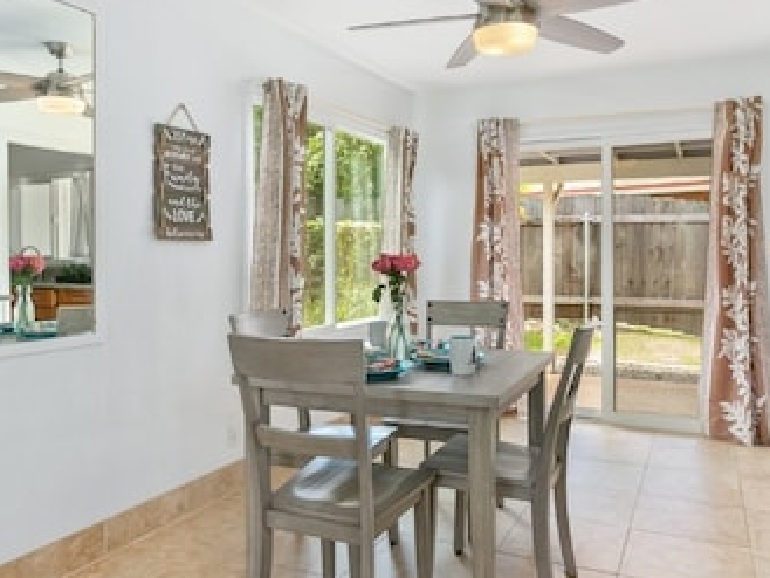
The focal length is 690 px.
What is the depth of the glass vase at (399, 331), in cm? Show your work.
Endpoints: (395, 302), (400, 361)
True span ≈ 22.7 cm
Apparent span = √((400 - 395)² + (361 - 302)²) = 59 px
Distance from the camera = focal length · true span / apparent span = 690 · 22.7 / 59 = 265.5 cm
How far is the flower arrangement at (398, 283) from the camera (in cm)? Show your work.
Endpoints: (397, 252), (397, 306)
True span ≈ 20.6 cm
Apparent span = 306 - 252 = 54 px
Distance from the camera = focal length · true span / apparent span = 690 · 20.6 / 54 = 263.2 cm
